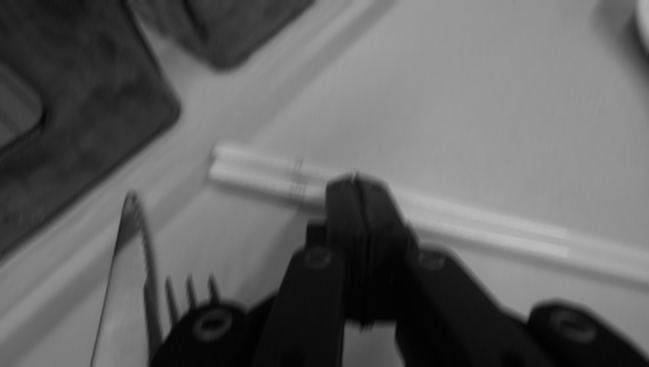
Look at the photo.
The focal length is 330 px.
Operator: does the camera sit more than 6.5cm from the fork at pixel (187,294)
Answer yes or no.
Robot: Yes
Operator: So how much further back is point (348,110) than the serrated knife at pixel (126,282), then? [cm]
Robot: ~3.0cm
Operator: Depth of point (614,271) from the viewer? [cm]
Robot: ~10.6cm
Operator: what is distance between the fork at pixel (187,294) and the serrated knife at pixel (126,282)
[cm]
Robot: ~2.0cm
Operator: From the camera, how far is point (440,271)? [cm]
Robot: ~6.5cm
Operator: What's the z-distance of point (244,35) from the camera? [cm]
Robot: ~13.8cm
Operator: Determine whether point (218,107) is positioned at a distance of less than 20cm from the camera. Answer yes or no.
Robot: Yes
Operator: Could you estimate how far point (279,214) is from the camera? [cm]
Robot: ~11.5cm
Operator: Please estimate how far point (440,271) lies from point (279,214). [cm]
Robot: ~6.3cm
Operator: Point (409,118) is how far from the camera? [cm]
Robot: ~13.3cm
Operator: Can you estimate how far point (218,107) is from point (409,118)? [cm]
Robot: ~7.8cm
